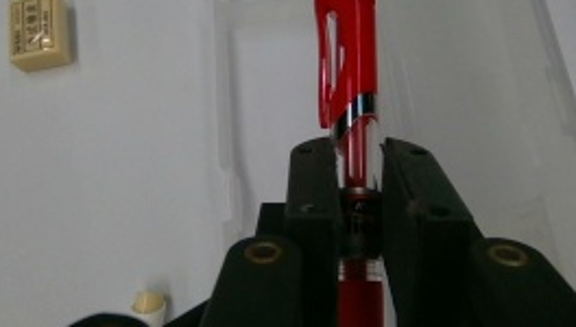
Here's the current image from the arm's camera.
The pen located at x=348, y=44 is it farther from camera than the case located at x=437, y=44? (Y/N) N
The spot at x=16, y=42 is it farther from camera than the spot at x=391, y=175? (Y/N) Y
The spot at x=99, y=49 is it farther from camera than the spot at x=426, y=277? (Y/N) Y
What is the depth value of the spot at x=252, y=256 in inches? Just the number. 2.8
What depth does the camera see the spot at x=500, y=249 at in inches? Just the number. 2.8
In this picture, how far from the camera is the spot at x=313, y=197 in inches? Just the number. 3.1
